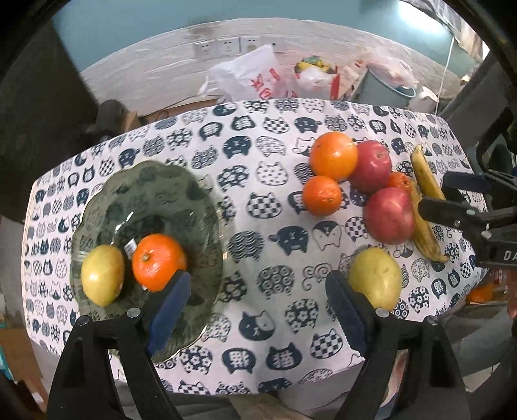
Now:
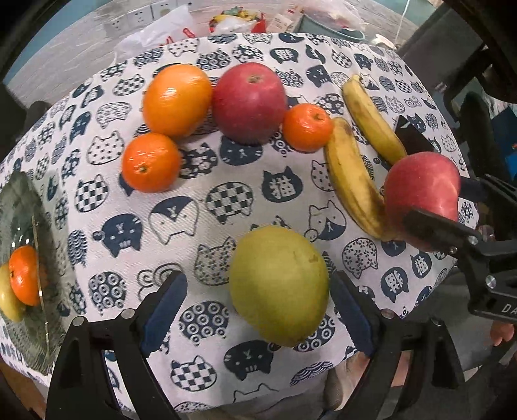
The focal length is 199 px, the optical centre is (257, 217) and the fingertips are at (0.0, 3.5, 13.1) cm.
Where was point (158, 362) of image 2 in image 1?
[305, 336]
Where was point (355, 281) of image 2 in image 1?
[418, 283]
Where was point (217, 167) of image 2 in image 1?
[349, 205]
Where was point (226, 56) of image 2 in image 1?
[344, 122]
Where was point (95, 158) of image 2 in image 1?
[264, 178]
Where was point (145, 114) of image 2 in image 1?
[315, 161]
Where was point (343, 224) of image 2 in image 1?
[412, 249]
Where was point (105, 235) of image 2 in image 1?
[280, 238]
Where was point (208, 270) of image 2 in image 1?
[345, 269]
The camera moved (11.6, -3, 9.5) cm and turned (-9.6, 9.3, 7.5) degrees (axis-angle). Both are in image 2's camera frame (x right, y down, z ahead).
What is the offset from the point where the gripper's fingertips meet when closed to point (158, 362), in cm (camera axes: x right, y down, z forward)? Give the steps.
In image 1: (305, 336)
Lens distortion: too large to triangulate
Depth ≈ 11.7 cm
Right of the camera ≈ -8.2 cm
Down from the camera ≈ 12.0 cm
From the fingertips = (right, down, depth) − fingertips = (-8.2, 12.0, 11.7) − (0.0, 3.5, 13.1) = (-8.2, 8.5, -1.4) cm
Between the fingers? no
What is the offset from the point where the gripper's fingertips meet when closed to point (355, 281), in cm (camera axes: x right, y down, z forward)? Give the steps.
In image 1: (418, 283)
Lens distortion: too large to triangulate
Depth ≈ 15.8 cm
Right of the camera ≈ 9.0 cm
Down from the camera ≈ 5.8 cm
From the fingertips = (right, down, depth) − fingertips = (9.0, 5.8, 15.8) − (0.0, 3.5, 13.1) = (9.0, 2.3, 2.7) cm
Between the fingers? no
